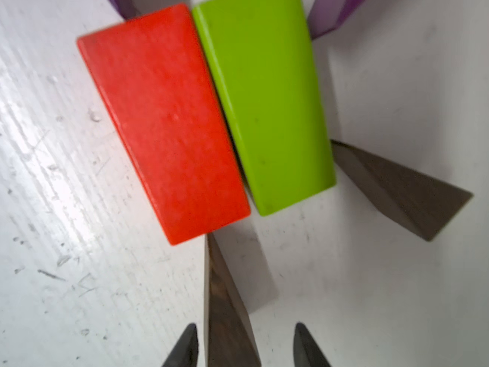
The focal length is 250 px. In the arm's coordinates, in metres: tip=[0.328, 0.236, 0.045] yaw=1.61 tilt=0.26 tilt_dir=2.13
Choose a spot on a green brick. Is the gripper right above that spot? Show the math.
Green brick: at (252, 26)
Going straight down, the gripper lands at: (244, 322)
Gap right in the picture ≈ 0.002 m
Gap up in the picture ≈ 0.096 m
Picture right, in the arm's axes = (cos(yaw), sin(yaw)) = (cos(1.61), sin(1.61)) = (-0.039, 0.999)
Picture up, in the arm's axes = (-sin(yaw), cos(yaw)) = (-0.999, -0.039)
Move = gap right · picture right + gap up · picture up = 0.002 · (-0.039, 0.999) + 0.096 · (-0.999, -0.039) = (-0.096, -0.002) m
New position = tip + move = (0.328, 0.236) + (-0.096, -0.002) = (0.232, 0.234) m
Length of the move = √((-0.096)² + (-0.002)²) = 0.096 m
Lined up (within 0.02 m)? 0.096 ≥ 0.02, so no
